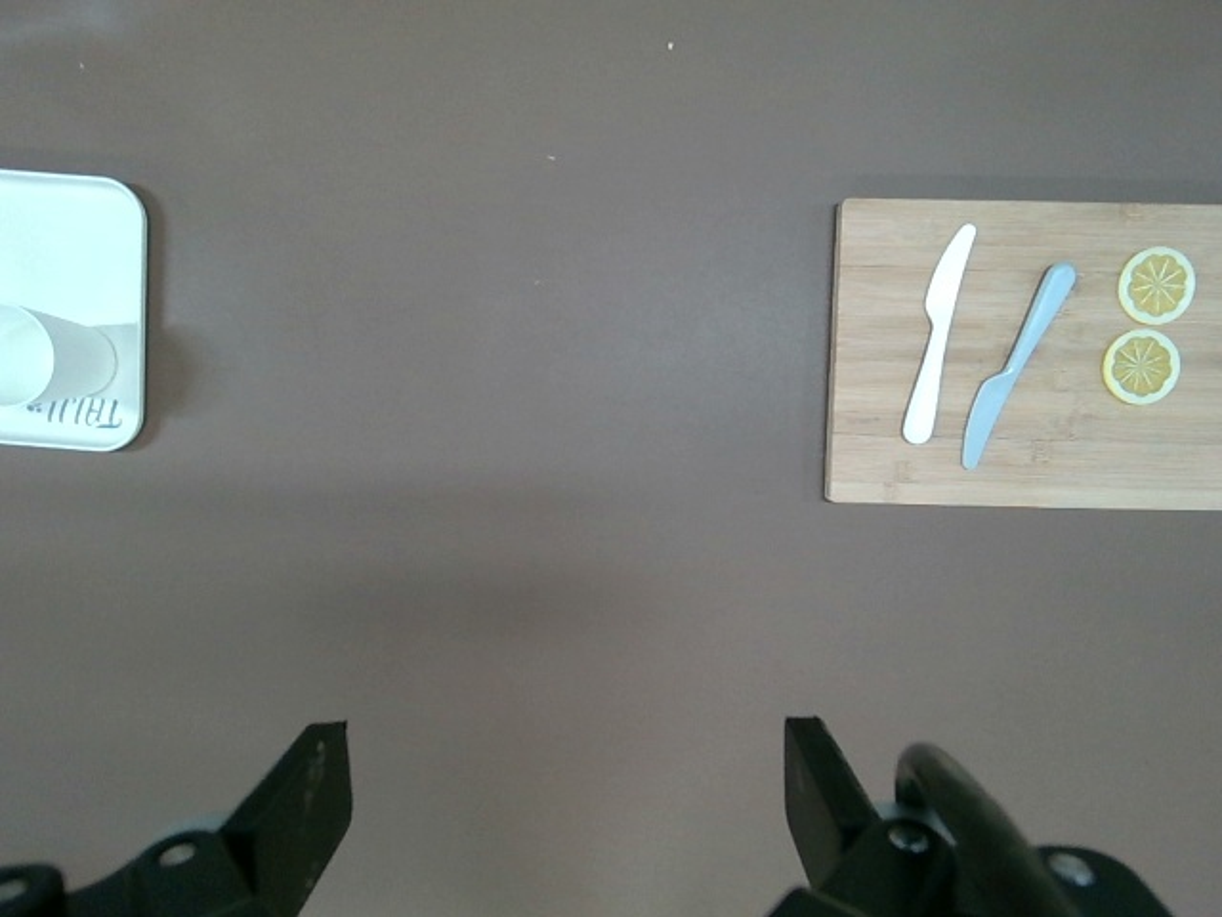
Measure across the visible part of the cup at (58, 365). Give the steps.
Real size: about 6.0 cm
Edges: (58, 318), (58, 398)
Apparent size = 398 - 318 = 80 px
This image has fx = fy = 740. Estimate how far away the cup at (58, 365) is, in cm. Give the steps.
Depth = focal length * real size / apparent size = 740 * 6.0 / 80 = 55.5 cm
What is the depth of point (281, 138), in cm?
58.7
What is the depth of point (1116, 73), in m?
0.57
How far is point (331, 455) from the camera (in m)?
0.61
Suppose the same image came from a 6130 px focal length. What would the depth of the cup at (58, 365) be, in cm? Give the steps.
Depth = focal length * real size / apparent size = 6130 * 6.0 / 80 = 459.8 cm
